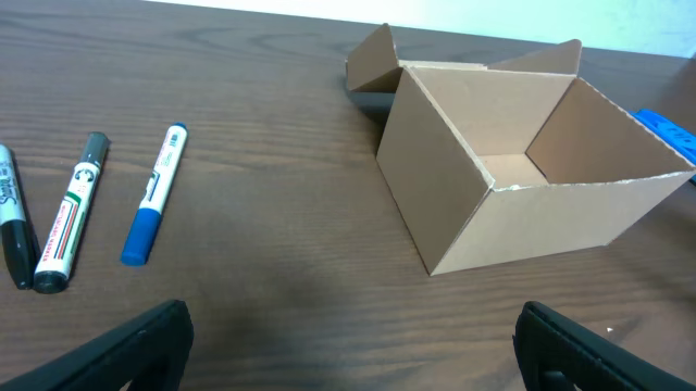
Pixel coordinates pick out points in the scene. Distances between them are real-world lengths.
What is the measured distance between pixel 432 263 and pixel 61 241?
246 mm

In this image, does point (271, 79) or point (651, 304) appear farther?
point (271, 79)

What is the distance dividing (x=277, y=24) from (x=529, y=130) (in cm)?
38.2

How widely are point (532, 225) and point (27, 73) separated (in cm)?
47.1

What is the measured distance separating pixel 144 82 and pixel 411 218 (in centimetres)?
30.8

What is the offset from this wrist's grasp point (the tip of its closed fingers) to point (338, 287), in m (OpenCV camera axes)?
(-0.007, 0.030, 0.152)

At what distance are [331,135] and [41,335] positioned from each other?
26.7cm

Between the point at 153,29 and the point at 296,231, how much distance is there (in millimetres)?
359

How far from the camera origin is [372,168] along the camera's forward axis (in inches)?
13.41

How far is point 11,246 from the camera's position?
21.1 cm

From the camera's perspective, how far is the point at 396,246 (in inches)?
11.12

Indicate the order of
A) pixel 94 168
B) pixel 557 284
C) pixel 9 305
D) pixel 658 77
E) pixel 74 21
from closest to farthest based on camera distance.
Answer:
pixel 9 305 < pixel 94 168 < pixel 557 284 < pixel 74 21 < pixel 658 77

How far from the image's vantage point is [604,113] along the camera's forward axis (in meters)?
0.33

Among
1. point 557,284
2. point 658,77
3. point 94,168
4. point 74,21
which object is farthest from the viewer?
point 658,77

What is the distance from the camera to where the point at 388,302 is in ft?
0.81

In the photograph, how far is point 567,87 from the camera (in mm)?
344

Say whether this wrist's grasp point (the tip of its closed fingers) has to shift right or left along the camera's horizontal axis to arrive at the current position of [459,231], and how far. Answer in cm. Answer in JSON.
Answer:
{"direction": "right", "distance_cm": 7.2}

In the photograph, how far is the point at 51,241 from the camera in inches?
8.43

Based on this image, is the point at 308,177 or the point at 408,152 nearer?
the point at 408,152

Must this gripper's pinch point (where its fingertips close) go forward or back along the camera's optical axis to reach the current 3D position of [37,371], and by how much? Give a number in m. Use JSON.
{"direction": "back", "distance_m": 0.037}

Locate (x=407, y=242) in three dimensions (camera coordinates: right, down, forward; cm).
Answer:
(4.6, 3.8, 28.8)

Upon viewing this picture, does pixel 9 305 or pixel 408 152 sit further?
pixel 408 152

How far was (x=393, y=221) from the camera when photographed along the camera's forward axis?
300mm

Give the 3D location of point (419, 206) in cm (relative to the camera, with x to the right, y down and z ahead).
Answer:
(5.4, 0.8, 27.6)

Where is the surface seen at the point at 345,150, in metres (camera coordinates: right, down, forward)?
(-0.005, -0.046, 0.352)

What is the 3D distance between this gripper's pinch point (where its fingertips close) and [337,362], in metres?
0.14

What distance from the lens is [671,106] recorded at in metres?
0.59
